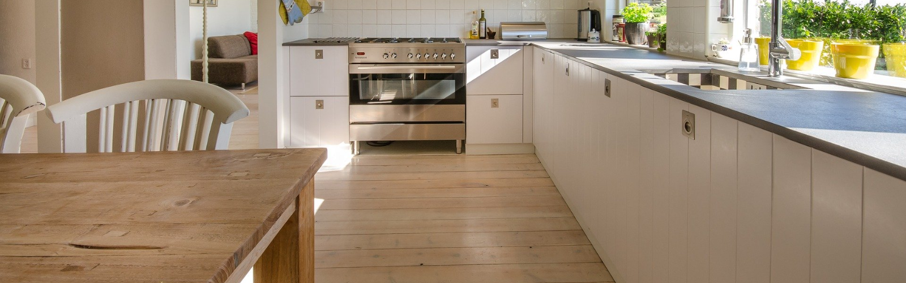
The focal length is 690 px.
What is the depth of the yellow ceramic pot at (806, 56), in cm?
219.9
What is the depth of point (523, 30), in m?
4.961
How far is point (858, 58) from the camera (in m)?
1.858
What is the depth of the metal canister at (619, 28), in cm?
453.1
